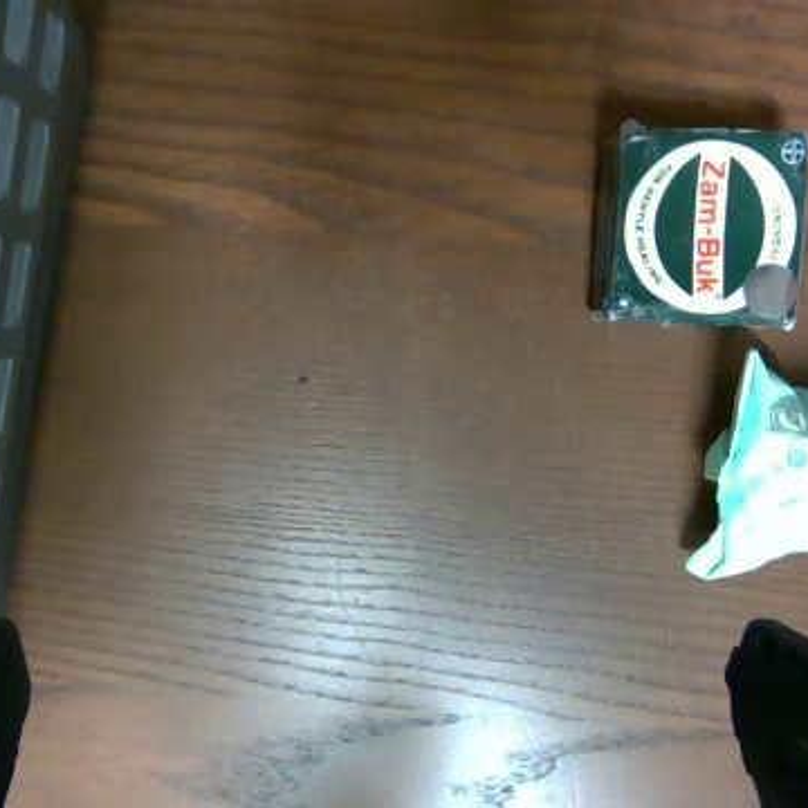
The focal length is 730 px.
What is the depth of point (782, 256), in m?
0.233
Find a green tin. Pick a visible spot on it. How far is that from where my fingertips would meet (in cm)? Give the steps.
Where the fingertips would meet: pixel (363, 663), depth ~ 9.5 cm
Green tin: pixel (703, 212), depth ~ 23.4 cm
Ahead = object depth - fingertip depth = 23.4 - 9.5 = 13.9 cm
Right of the fingertips ~ 10.8 cm
Down from the fingertips ~ -9.6 cm
Distance = sqrt(ahead**2 + right**2 + down**2) = sqrt(13.9**2 + 10.8**2 + (-9.6)**2) = 20.1 cm
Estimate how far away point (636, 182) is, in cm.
23.4
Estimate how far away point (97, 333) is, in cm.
27.5
